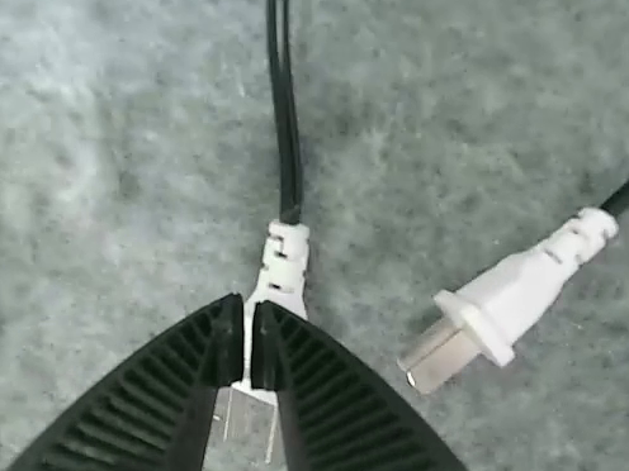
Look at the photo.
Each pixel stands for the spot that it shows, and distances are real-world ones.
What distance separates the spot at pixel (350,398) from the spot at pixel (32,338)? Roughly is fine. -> The distance is about 3 inches.
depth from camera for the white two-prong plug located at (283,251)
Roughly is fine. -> Depth: 5 inches.
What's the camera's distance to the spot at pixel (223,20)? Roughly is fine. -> 5 inches or so.
